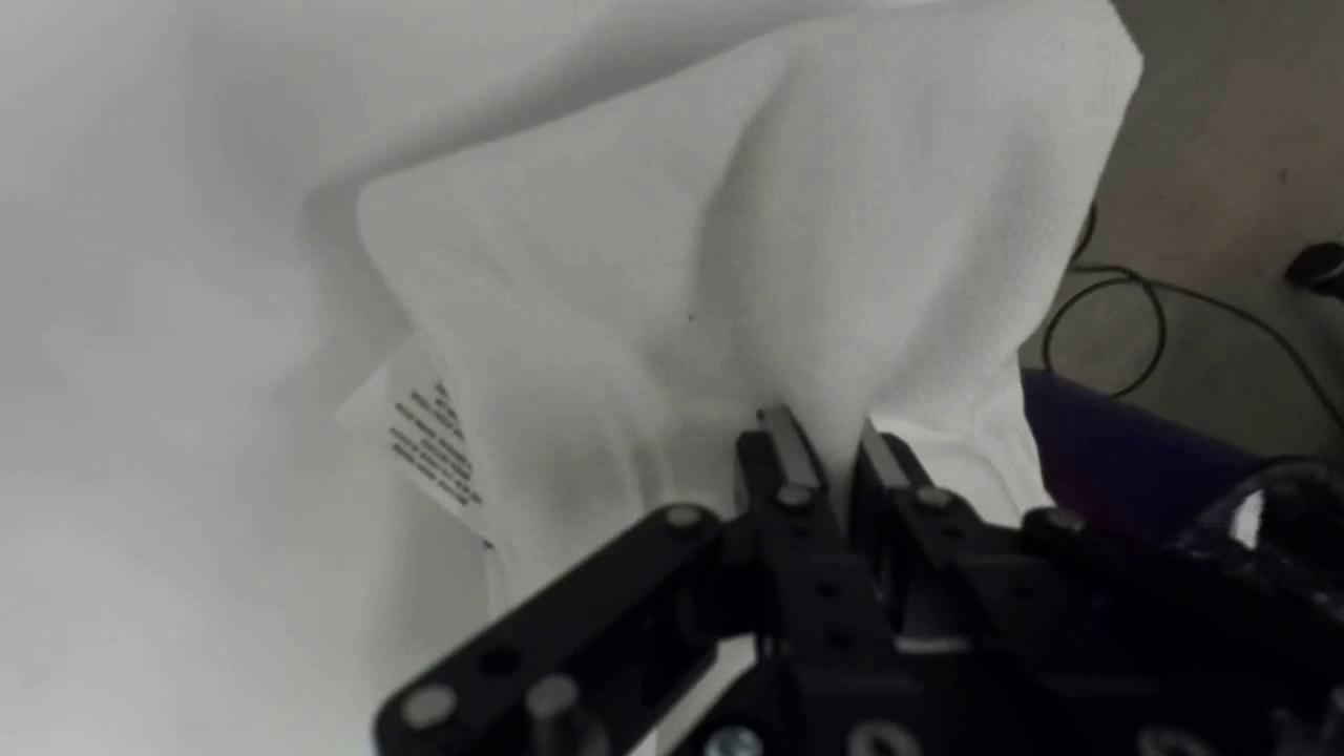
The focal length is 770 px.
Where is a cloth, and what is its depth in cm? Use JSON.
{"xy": [777, 232], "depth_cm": 14.7}
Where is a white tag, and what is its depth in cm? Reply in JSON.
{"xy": [399, 416], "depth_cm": 19.4}
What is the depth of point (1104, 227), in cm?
124.2
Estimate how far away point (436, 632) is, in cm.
22.4
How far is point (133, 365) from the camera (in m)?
0.19
